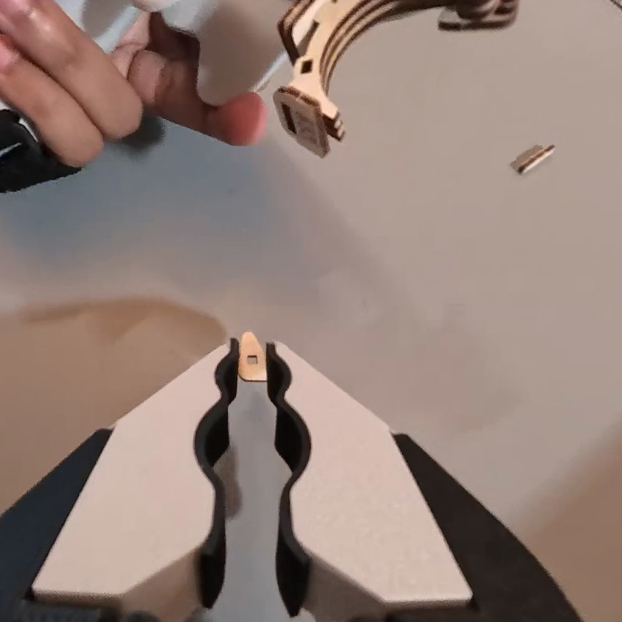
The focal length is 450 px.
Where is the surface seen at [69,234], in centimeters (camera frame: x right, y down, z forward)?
(-10.2, -3.1, 18.2)

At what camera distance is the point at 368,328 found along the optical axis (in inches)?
7.34

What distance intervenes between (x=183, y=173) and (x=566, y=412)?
0.19 meters

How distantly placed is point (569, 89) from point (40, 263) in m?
0.27

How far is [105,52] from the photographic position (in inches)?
6.06

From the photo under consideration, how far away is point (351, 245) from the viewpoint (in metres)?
0.20

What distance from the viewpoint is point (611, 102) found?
0.27 meters

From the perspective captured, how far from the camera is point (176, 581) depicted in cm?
5.9

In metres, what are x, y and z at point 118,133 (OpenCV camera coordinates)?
(-0.072, -0.063, 0.168)

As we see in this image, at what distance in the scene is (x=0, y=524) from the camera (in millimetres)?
63

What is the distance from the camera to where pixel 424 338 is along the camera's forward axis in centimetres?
18.9

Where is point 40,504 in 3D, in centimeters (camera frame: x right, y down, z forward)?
(-4.7, 3.3, 6.7)

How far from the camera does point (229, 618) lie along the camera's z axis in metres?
0.13

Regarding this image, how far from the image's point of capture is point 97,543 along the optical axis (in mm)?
62
